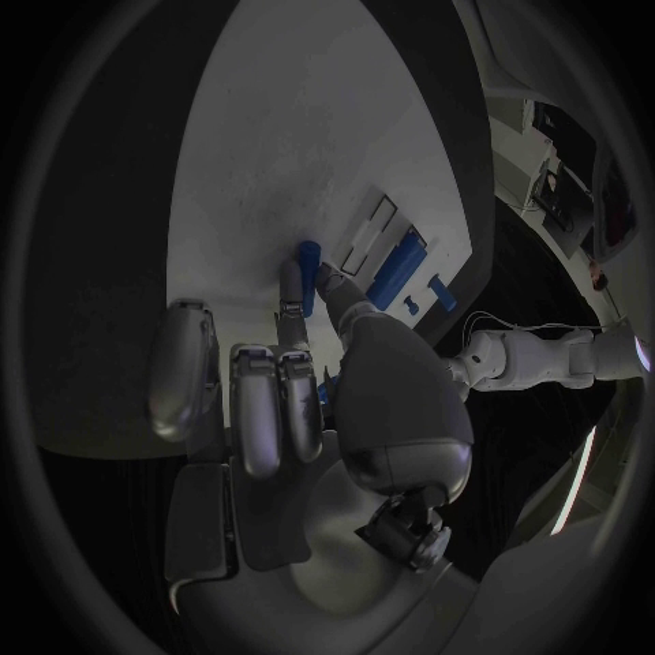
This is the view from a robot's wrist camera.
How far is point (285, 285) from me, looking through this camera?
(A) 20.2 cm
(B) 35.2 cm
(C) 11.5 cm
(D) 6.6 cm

C

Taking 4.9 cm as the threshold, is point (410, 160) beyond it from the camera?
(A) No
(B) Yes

B

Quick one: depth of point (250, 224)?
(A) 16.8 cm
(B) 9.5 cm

B

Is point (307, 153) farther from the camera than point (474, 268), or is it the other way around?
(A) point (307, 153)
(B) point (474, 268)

B

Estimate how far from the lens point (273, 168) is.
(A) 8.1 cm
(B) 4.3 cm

A

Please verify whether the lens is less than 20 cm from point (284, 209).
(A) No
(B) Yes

B

